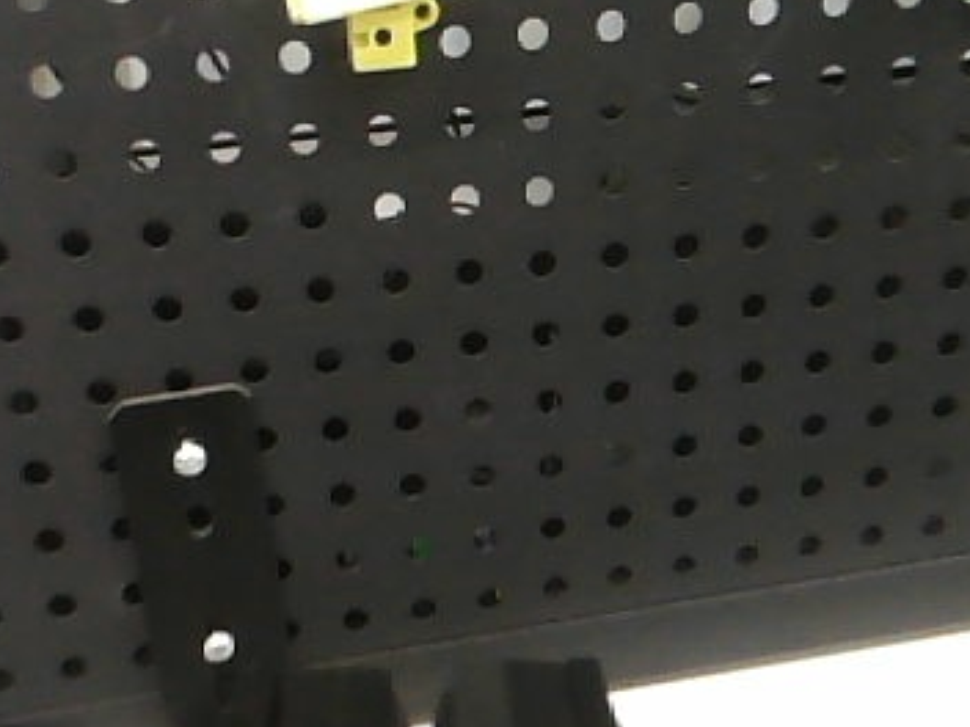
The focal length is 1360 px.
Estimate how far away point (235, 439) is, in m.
0.288
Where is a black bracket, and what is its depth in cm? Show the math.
Position in the image: (186, 450)
Endpoints: (141, 584), (276, 560)
Size in the image = √((276 − 141)² + (584 − 560)²) = 137 px
Physical size ≈ 2.9 cm
Distance from the camera = focal length × physical size / size in the image = 1360 × 2.9 / 137 = 28.8 cm
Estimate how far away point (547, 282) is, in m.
0.289
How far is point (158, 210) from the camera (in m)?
0.269
